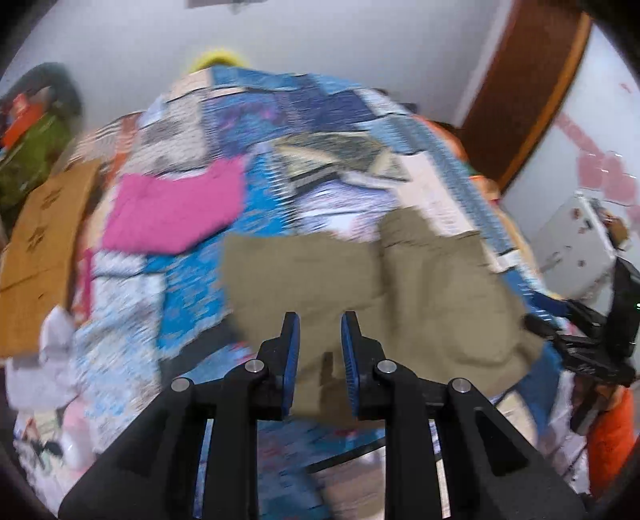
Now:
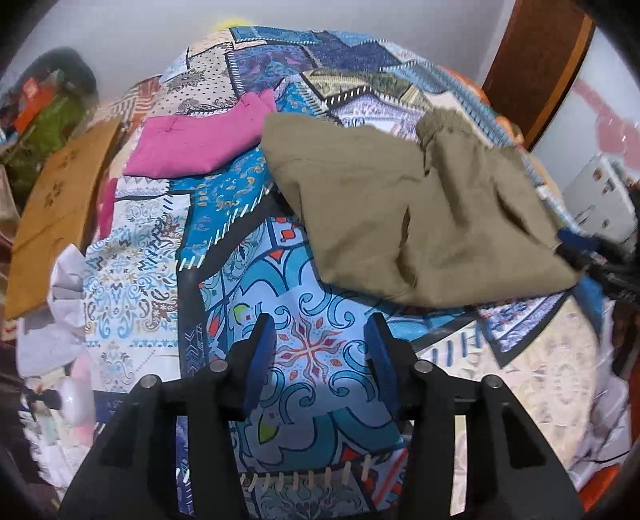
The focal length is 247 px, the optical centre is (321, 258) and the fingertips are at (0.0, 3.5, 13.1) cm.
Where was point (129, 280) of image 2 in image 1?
[115, 365]
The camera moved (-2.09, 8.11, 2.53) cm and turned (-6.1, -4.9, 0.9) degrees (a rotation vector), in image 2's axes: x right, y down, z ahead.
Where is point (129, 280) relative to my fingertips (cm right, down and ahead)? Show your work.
Same point in image 1: (115, 365)
Lens distortion: too large to triangulate
Estimated depth ~ 19.2 cm
Right of the camera ~ -19.4 cm
Down from the camera ~ 2.2 cm
From the fingertips = (right, down, depth) - fingertips = (-19.4, 2.2, 19.2) - (0.0, 3.5, 13.1) = (-19.4, -1.3, 6.1) cm
Between the fingers? no
